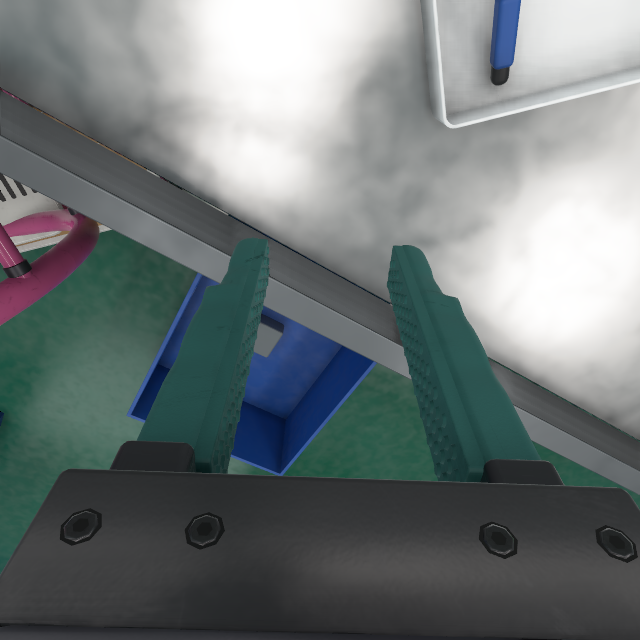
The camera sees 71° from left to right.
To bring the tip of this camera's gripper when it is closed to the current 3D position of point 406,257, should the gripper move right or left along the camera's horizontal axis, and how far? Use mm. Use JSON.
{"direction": "right", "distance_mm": 26}

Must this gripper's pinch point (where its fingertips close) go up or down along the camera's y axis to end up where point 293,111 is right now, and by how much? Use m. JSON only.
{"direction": "up", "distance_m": 0.164}

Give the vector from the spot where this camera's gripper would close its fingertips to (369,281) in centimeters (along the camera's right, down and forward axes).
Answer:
(5.0, -2.0, 31.7)

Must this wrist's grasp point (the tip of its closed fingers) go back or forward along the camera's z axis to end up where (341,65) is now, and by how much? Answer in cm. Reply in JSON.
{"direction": "forward", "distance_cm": 21.0}

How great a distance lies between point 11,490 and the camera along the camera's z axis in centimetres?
203.0

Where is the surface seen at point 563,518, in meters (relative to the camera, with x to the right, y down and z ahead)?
(0.032, 0.026, 0.059)

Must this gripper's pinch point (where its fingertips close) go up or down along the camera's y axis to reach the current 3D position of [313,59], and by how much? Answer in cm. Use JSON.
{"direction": "up", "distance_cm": 19.7}

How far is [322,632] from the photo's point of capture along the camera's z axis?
0.156 ft

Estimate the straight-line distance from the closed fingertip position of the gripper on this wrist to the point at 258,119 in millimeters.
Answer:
288

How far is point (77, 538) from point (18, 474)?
240.9 centimetres

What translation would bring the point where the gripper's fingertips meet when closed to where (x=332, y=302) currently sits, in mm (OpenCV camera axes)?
(8, 5, 256)

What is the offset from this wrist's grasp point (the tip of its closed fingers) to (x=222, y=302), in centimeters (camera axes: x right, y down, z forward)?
(-3.0, 1.7, -4.6)

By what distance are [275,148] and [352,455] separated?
5.409 feet

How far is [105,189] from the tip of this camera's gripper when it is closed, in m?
0.271

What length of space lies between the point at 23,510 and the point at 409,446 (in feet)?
6.003

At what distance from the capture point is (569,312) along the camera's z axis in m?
0.502

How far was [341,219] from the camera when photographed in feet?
1.469

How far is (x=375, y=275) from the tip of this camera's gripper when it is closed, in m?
0.320

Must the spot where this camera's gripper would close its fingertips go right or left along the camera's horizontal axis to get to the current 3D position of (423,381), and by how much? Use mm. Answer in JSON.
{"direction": "right", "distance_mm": 22}

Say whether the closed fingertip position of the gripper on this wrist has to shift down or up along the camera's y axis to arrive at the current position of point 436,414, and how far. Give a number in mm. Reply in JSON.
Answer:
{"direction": "down", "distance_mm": 42}
